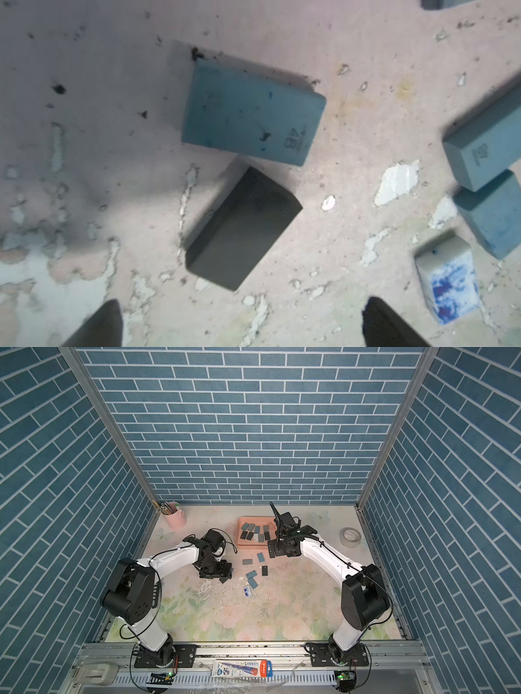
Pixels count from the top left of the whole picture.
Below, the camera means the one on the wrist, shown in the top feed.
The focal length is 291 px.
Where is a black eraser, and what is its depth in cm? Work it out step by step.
Location: (241, 228)
Opposite edges: (199, 277), (276, 182)
Apparent span = sqrt((276 - 199)**2 + (277 - 182)**2) = 122 px
Actual span ~ 4.4 cm
Distance = focal length * actual span / apparent span = 291 * 4.4 / 122 = 10.5 cm
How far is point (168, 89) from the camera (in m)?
0.091
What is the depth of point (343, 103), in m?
0.105
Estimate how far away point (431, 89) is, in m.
0.110
